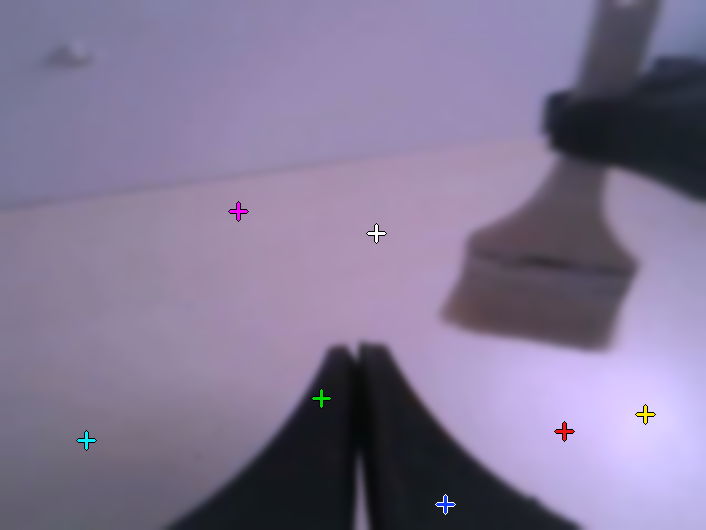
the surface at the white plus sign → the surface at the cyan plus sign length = 302 mm
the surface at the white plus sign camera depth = 522 mm
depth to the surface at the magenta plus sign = 472 mm
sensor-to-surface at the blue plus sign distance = 62 mm
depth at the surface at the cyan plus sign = 302 mm
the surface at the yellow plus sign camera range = 463 mm
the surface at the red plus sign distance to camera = 432 mm
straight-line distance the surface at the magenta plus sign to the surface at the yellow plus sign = 387 mm
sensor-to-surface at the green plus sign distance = 92 mm
